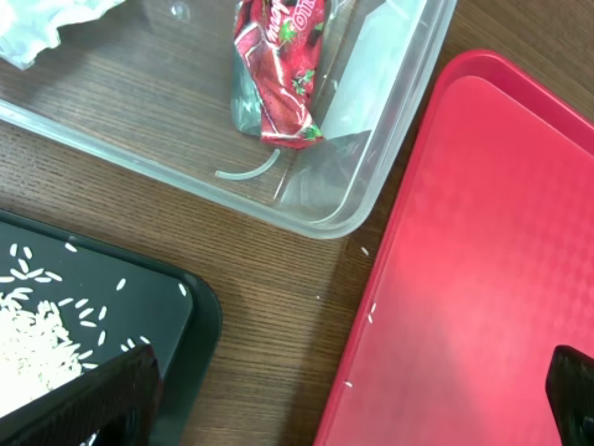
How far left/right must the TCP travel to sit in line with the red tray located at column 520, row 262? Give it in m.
0.129 m right.
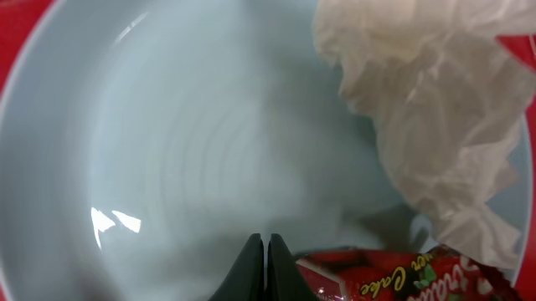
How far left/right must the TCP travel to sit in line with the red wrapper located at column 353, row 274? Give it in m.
0.030 m right.
